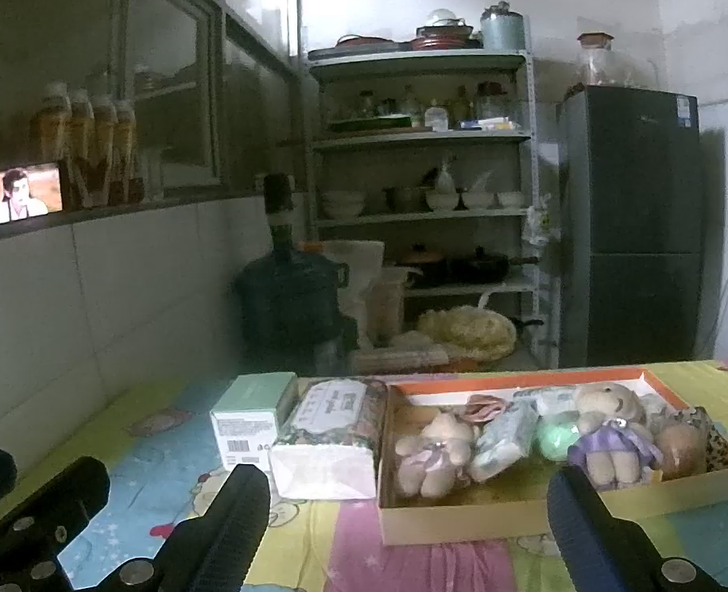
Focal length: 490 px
Query: Need to know the nearer one: the spot at (x=284, y=82) or the spot at (x=160, y=199).
Result: The spot at (x=160, y=199)
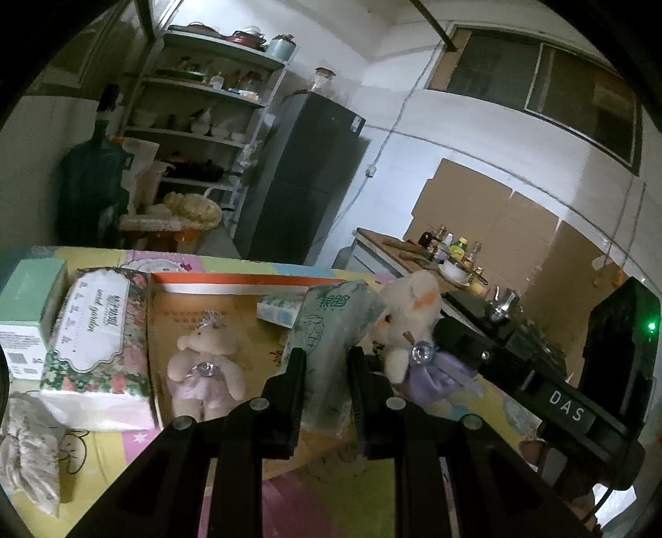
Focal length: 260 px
Query: Need to know the nearer one: the spot at (x=241, y=327) or the spot at (x=217, y=357).
Result: The spot at (x=217, y=357)
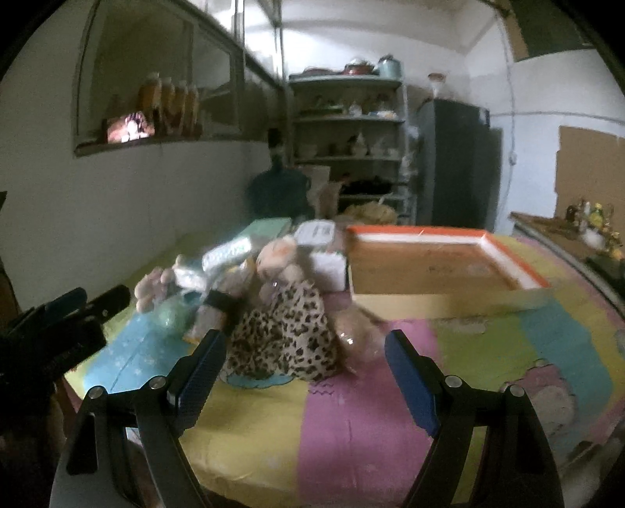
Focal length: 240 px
Query: Need to know the nearer one: the spot at (x=166, y=257) or the spot at (x=470, y=94).
Result: The spot at (x=166, y=257)
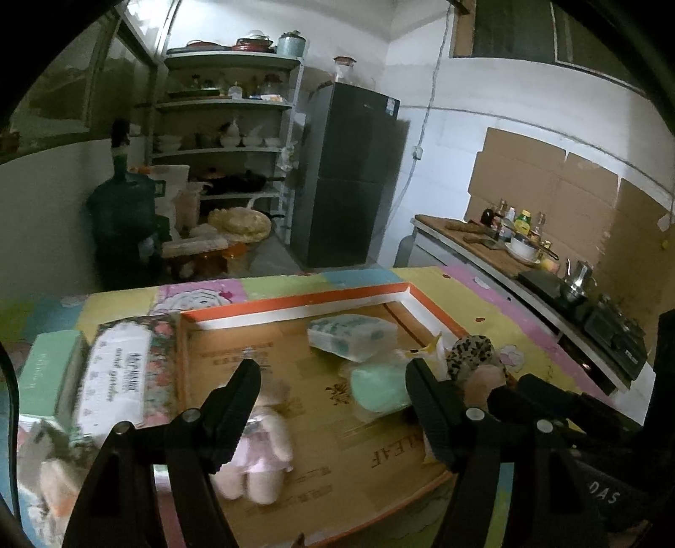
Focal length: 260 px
Query: Need to know the nearer one: the spot at (x=424, y=102) or the spot at (x=458, y=302).
Result: The spot at (x=458, y=302)
